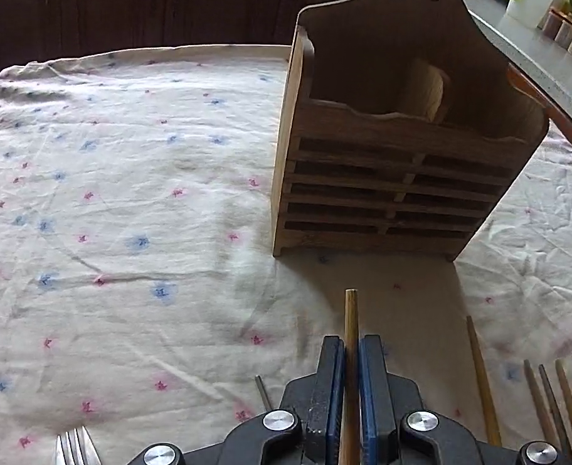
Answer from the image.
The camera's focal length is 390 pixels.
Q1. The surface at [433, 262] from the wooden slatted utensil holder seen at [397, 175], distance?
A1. ~96 mm

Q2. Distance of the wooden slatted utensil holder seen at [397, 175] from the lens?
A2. ~209 mm

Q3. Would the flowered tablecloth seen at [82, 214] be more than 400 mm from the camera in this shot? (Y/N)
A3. N

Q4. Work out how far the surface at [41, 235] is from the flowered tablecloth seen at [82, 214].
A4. ~36 mm

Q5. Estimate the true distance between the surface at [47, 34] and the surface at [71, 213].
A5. ~1134 mm

